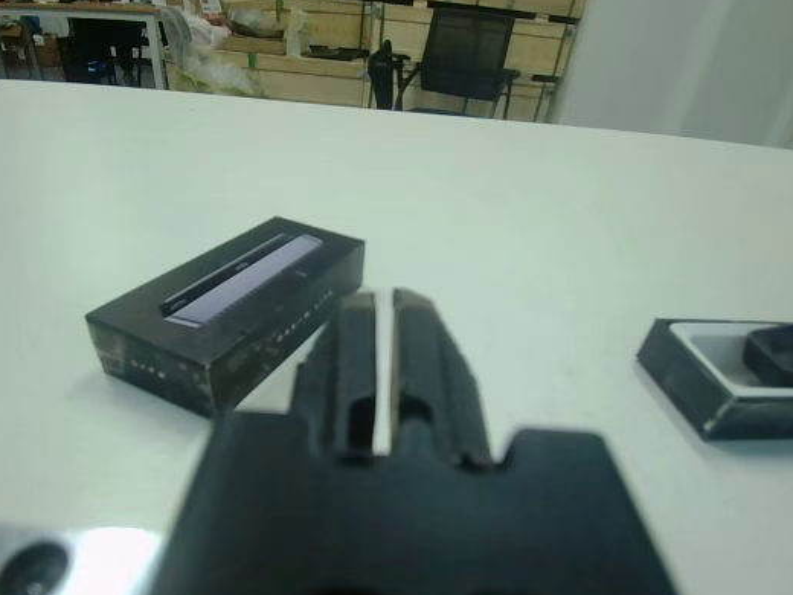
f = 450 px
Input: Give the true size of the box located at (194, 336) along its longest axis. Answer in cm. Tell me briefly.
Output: About 12.2 centimeters.
